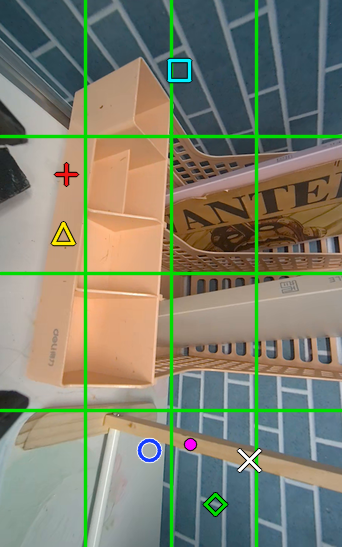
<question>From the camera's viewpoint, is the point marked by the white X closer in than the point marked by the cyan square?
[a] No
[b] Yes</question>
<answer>b</answer>
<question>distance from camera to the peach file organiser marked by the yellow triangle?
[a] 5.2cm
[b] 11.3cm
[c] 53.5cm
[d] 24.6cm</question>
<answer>d</answer>
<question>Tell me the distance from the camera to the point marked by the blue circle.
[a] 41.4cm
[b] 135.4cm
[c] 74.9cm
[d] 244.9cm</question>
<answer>a</answer>
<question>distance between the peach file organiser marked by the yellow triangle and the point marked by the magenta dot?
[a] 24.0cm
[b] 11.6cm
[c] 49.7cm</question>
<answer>a</answer>
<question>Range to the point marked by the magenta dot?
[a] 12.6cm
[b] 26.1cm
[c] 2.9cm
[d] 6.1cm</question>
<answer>b</answer>
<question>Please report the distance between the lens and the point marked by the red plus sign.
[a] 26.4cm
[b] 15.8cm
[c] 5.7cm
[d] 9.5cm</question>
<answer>a</answer>
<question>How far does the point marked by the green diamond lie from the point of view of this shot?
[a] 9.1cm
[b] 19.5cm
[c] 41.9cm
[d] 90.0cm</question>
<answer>c</answer>
